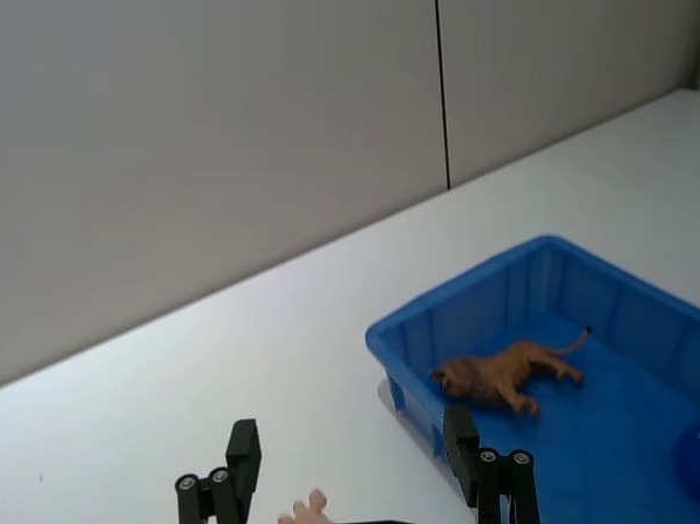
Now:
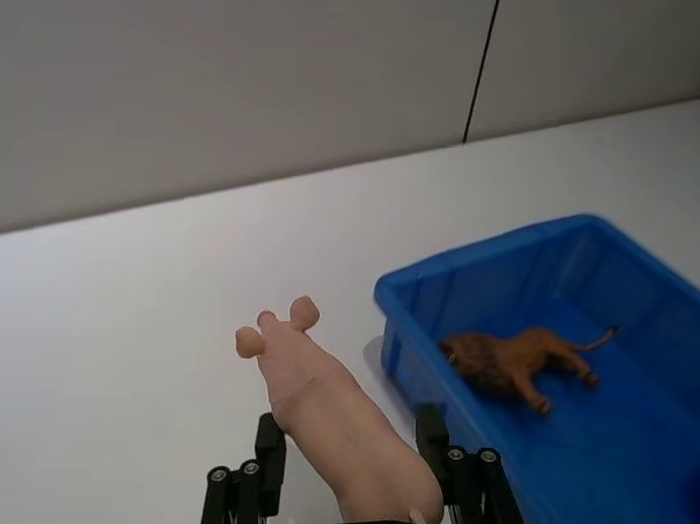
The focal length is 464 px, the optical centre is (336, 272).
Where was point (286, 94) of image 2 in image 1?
[282, 188]
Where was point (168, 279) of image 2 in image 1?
[212, 361]
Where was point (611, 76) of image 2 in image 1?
[571, 98]
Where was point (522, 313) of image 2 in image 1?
[512, 331]
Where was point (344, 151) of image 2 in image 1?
[343, 221]
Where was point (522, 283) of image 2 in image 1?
[502, 306]
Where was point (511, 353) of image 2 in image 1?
[494, 369]
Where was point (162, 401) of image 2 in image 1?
[219, 461]
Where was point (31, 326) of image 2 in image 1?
[112, 420]
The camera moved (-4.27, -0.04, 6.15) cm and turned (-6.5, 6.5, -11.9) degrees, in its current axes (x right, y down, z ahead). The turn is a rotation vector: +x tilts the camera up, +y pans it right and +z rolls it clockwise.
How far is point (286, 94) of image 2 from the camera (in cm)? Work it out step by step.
Match in image 1: (282, 188)
Lens distortion: small
With the camera's turn undone = (282, 188) rotated by (6.5, -6.5, 11.9) degrees = (251, 115)
Parallax in x = 251 - 286 = -35 px
Pixels from centre = 251 - 336 = -85 px
Depth = (focal length * move right - pixels from centre * move ahead) / parallax = (464 * (-4.27) - (-85) * 6.15) / (-35) = (-1981.28 - (-522.75)) / (-35) = -1458.53 / (-35) = 41.7 cm
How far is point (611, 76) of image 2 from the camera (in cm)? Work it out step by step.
Match in image 1: (571, 98)
Lens distortion: small
With the camera's turn undone = (571, 98) rotated by (6.5, -6.5, 11.9) degrees = (552, 94)
Parallax in x = 552 - 611 = -59 px
Pixels from centre = 552 - 336 = 216 px
Depth = (focal length * move right - pixels from centre * move ahead) / parallax = (464 * (-4.27) - 216 * 6.15) / (-59) = (-1981.28 - 1328.4) / (-59) = -3309.68 / (-59) = 56.1 cm
